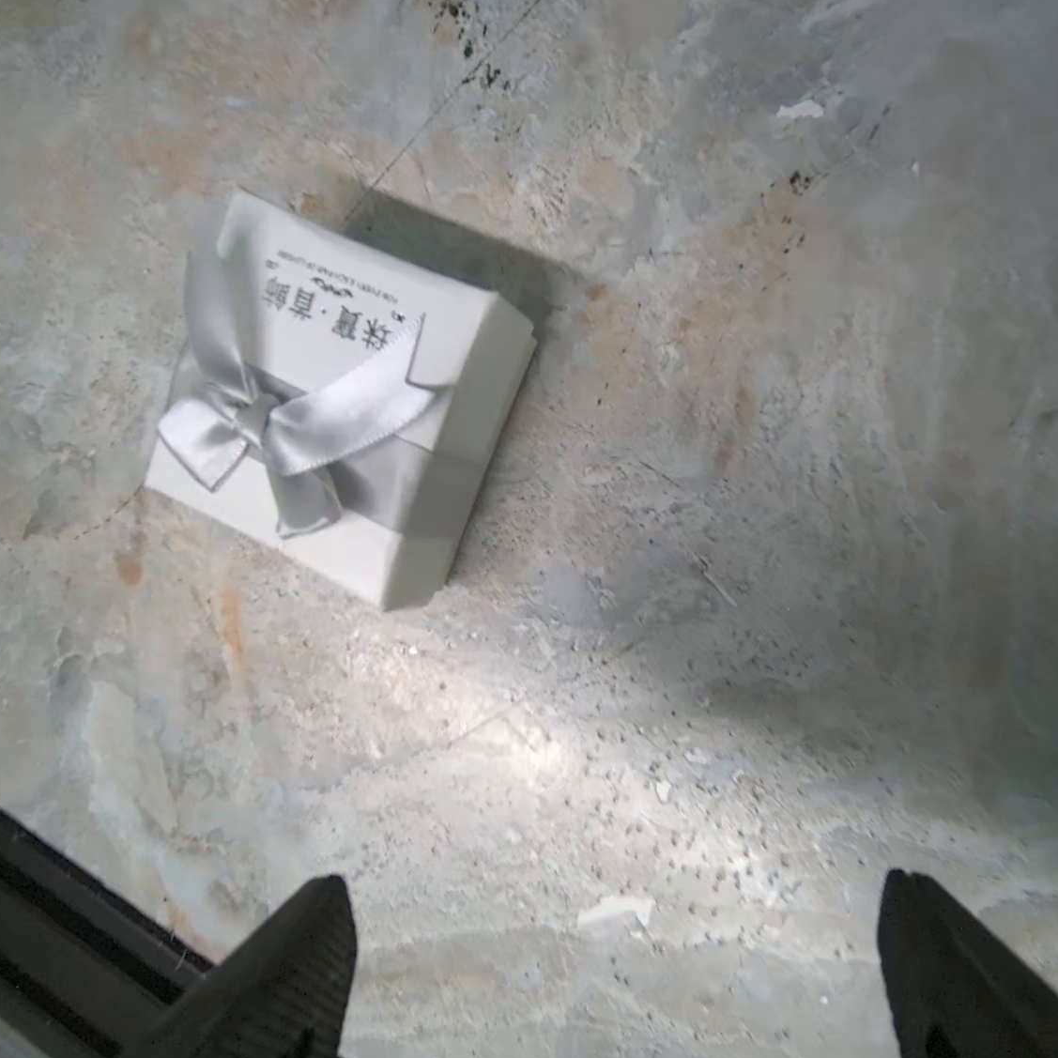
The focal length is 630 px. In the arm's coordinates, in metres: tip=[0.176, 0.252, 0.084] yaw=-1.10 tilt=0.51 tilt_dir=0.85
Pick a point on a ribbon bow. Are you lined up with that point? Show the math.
Ribbon bow: at (226, 421)
Going straight down, the gripper lands at: (666, 757)
Error right in the picture ≈ -0.104 m
Error up in the picture ≈ 0.081 m
Picture right, in the arm's axes = (cos(yaw), sin(yaw)) = (cos(-1.10), sin(-1.10)) = (0.454, -0.891)
Picture up, in the arm's axes = (-sin(yaw), cos(yaw)) = (0.891, 0.454)
Move = error right * picture right + error up * picture up = -0.104 * (0.454, -0.891) + 0.081 * (0.891, 0.454) = (0.025, 0.129) m
Target = tip + move = (0.176, 0.252) + (0.025, 0.129) = (0.201, 0.381) m
Distance to move = sqrt(0.025^2 + 0.129^2) = 0.131 m
Lined up (within 0.02 m)? 0.131 >= 0.02, so no
